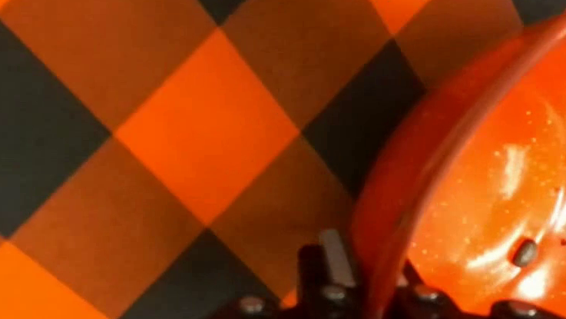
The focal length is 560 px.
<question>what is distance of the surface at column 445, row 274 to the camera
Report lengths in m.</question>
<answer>I'd say 0.210m.</answer>
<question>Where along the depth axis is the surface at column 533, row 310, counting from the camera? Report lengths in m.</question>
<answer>0.125m or so.</answer>
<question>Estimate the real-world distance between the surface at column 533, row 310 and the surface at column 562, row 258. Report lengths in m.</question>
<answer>The distance is about 0.115m.</answer>
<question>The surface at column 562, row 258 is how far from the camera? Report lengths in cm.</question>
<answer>It's 22.6cm away.</answer>
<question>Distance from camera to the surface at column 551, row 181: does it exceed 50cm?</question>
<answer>no</answer>
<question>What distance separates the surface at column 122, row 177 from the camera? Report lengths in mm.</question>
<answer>I'd estimate 155mm.</answer>
